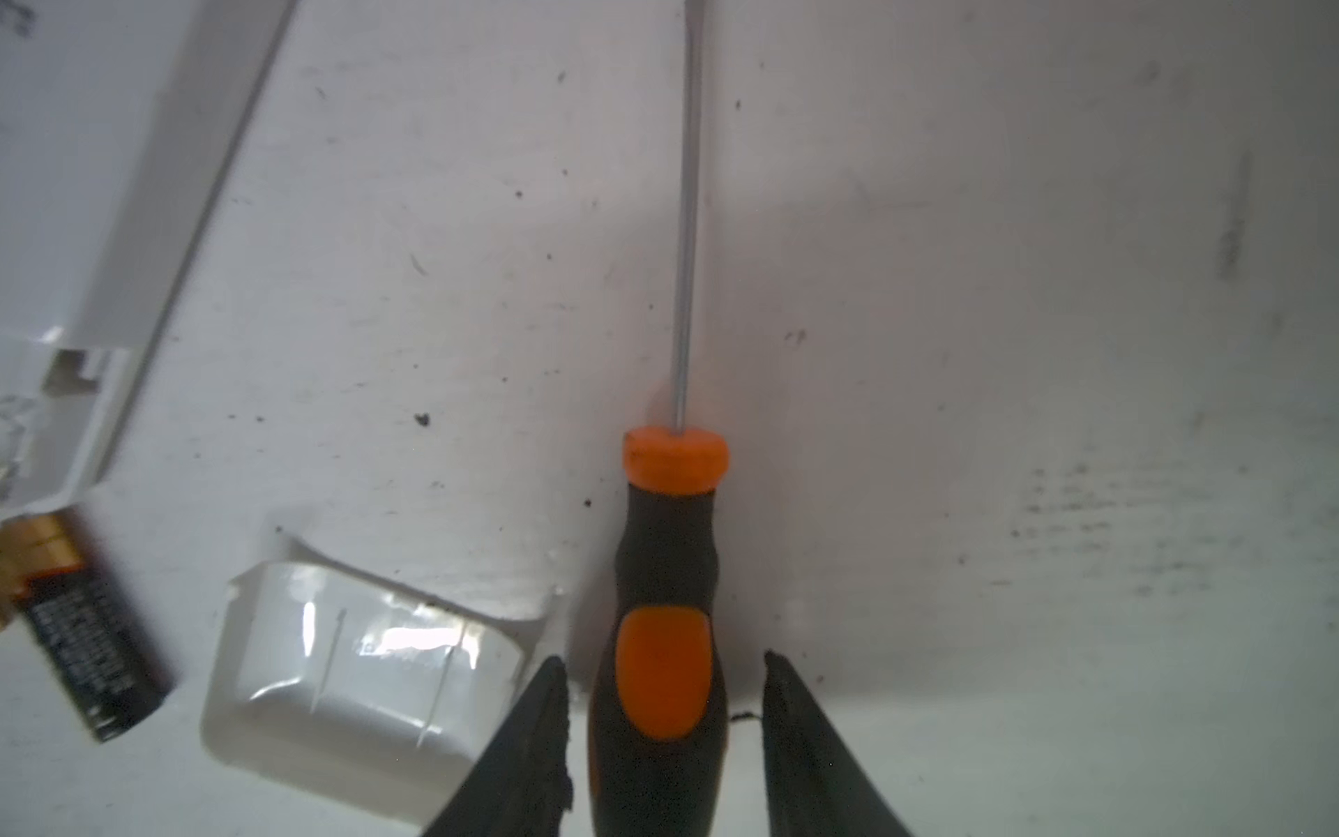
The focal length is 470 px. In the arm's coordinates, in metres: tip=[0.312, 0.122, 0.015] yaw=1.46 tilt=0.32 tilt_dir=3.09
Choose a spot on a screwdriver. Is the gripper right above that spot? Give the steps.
Screwdriver: at (657, 699)
Going straight down, the gripper lands at: (662, 680)
Offset right in the image ≈ 0.000 m
Offset up in the image ≈ 0.009 m, after correcting for the viewing angle (in raw pixels, the point is below the landing spot)
Image right, in the arm's axes = (cos(yaw), sin(yaw)) = (cos(1.46), sin(1.46)) = (0.111, 0.994)
Image up, in the arm's axes = (-sin(yaw), cos(yaw)) = (-0.994, 0.111)
Move = offset right × image right + offset up × image up = 0.000 × (0.111, 0.994) + 0.009 × (-0.994, 0.111) = (-0.009, 0.001) m
Target = tip + move = (0.312, 0.122) + (-0.009, 0.001) = (0.303, 0.123) m
Distance to move = √((-0.009)² + 0.001²) = 0.009 m
Lined up (within 0.02 m)? 0.009 < 0.02, so yes
